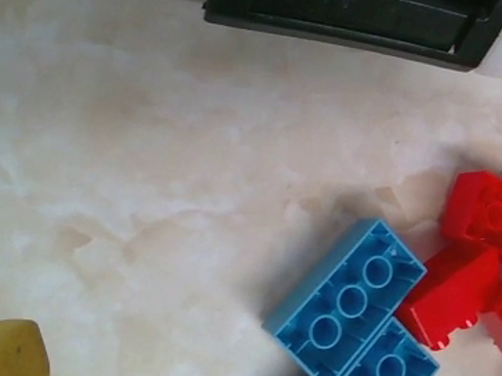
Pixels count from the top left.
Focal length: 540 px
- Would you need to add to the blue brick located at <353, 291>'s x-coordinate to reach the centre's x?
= no
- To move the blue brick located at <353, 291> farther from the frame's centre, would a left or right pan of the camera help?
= left
